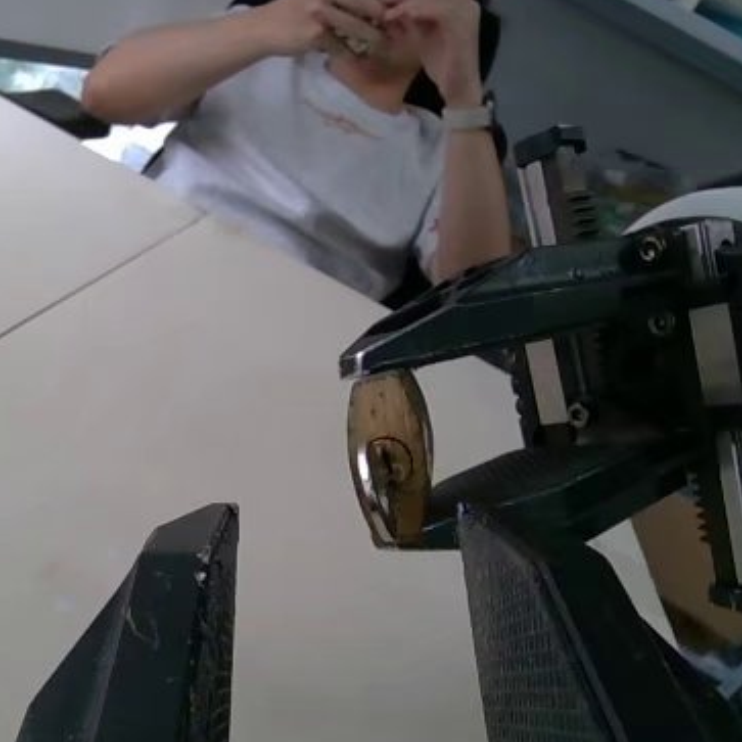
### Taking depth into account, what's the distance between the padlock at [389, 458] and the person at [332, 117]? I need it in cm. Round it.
roughly 97 cm

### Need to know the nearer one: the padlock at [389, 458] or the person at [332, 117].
the padlock

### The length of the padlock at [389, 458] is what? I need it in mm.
roughly 25 mm

